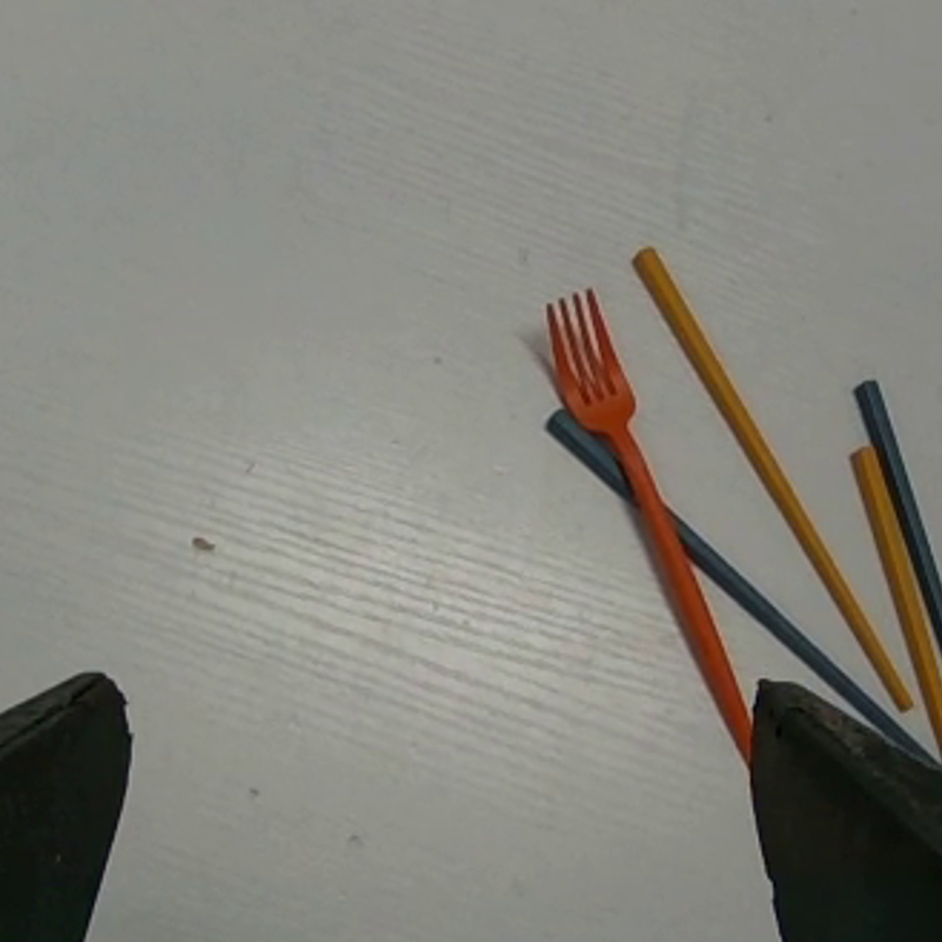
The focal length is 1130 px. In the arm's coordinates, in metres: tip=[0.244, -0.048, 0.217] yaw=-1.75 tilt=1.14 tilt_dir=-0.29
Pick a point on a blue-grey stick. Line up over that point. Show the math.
Blue-grey stick: pixel (562, 425)
Going straight down, the gripper lands at: (305, 792)
Offset right in the image ≈ 0.081 m
Offset up in the image ≈ 0.124 m
Image right, in the arm's axes = (cos(yaw), sin(yaw)) = (cos(-1.75), sin(-1.75)) = (-0.178, -0.984)
Image up, in the arm's axes = (-sin(yaw), cos(yaw)) = (0.984, -0.178)
Move = offset right * image right + offset up * image up = 0.081 * (-0.178, -0.984) + 0.124 * (0.984, -0.178) = (0.108, -0.102) m
New position = tip + move = (0.244, -0.048) + (0.108, -0.102) = (0.352, -0.150) m
Length of the move = sqrt(0.108^2 + (-0.102)^2) = 0.149 m
Already lined up (within 0.02 m)? 0.149 >= 0.02, so no
